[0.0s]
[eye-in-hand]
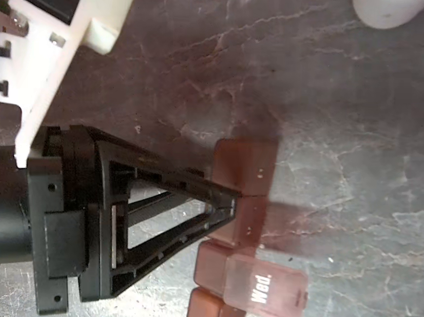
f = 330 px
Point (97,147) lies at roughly 5 inches from the camera.
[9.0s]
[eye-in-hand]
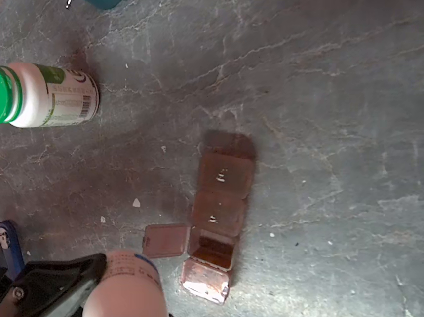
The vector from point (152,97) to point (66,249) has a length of 8 inches.
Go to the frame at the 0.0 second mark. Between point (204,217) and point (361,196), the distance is 4 inches.
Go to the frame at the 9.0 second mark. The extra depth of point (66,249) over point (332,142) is 4 inches.
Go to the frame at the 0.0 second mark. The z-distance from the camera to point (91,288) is 5 inches.
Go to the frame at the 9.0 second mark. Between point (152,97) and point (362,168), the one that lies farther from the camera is point (152,97).
